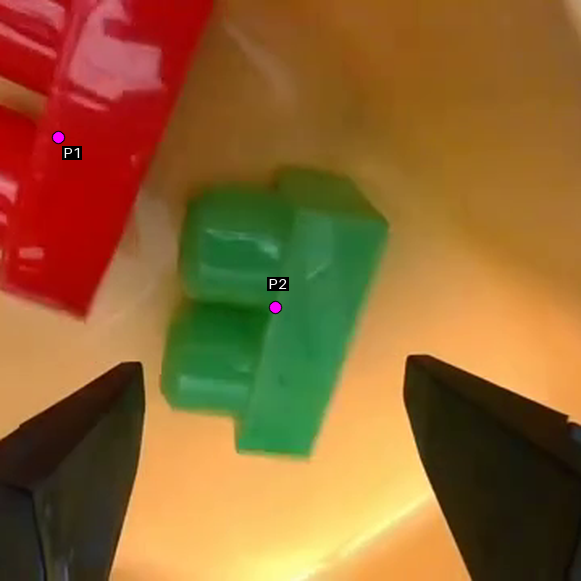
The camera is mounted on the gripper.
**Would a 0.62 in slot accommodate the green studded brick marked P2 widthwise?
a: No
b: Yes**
a

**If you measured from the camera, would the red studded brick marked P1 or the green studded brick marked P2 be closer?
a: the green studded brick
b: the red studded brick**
b

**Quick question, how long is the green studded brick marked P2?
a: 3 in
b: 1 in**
a

